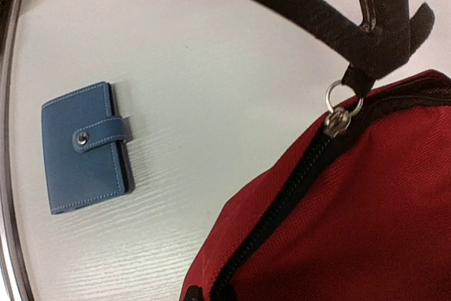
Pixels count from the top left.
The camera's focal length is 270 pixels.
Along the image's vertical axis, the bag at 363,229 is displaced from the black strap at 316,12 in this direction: down.
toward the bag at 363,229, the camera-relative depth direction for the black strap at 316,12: farther
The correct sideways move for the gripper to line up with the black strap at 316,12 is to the right.
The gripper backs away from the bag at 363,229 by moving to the left.
